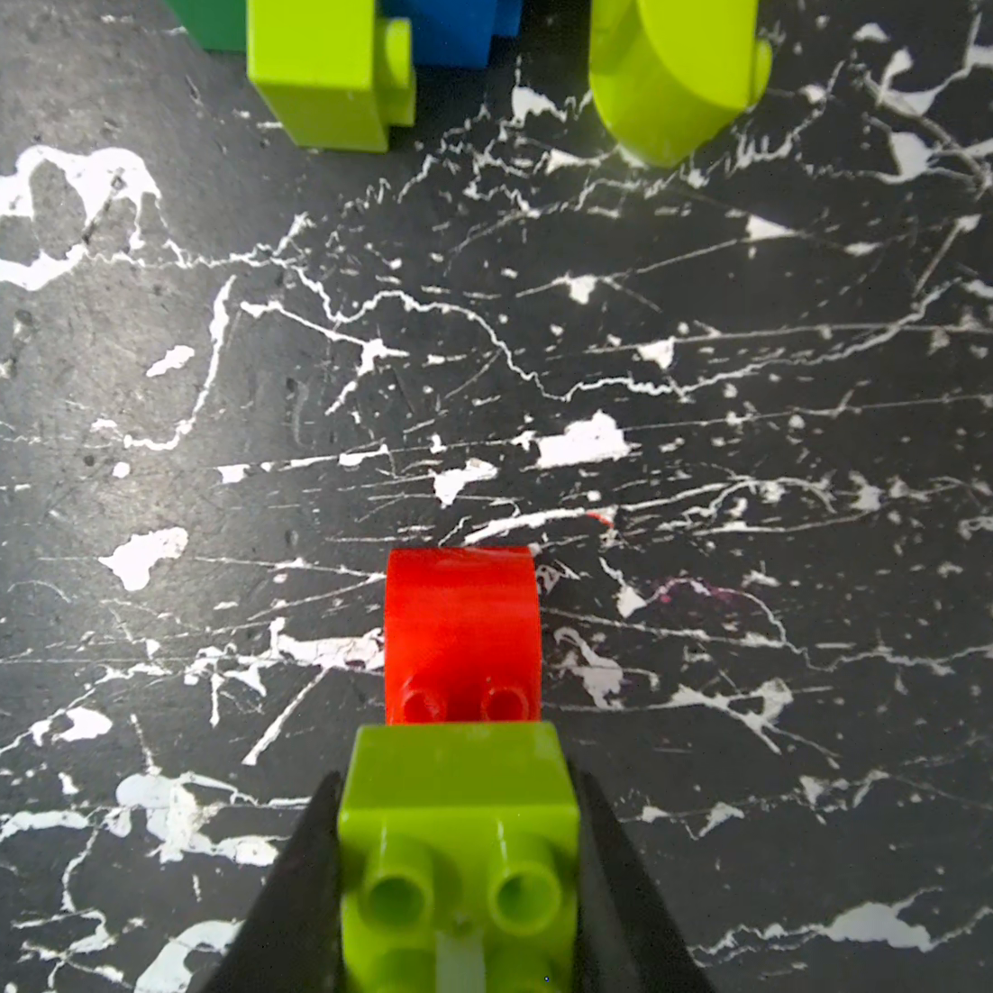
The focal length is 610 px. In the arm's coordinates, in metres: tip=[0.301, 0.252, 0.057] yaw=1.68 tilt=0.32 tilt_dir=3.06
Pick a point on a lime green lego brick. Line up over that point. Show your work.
Lime green lego brick: pixel (458, 825)
Going straight down, the gripper lands at: (470, 807)
Gap right in the picture ≈ -0.003 m
Gap up in the picture ≈ 0.010 m, after correcting for the viewing angle (in raw pixels, the point is below the landing spot)
Picture right, in the arm's axes = (cos(yaw), sin(yaw)) = (cos(1.68), sin(1.68)) = (-0.109, 0.994)
Picture up, in the arm's axes = (-sin(yaw), cos(yaw)) = (-0.994, -0.109)
Move = gap right × picture right + gap up × picture up = -0.003 × (-0.109, 0.994) + 0.010 × (-0.994, -0.109) = (-0.010, -0.004) m
Goal = tip + move = (0.301, 0.252) + (-0.010, -0.004) = (0.291, 0.248) m
Length of the move = √((-0.010)² + (-0.004)²) = 0.011 m
Lined up to begin with (within 0.02 m)? 0.011 < 0.02, so yes
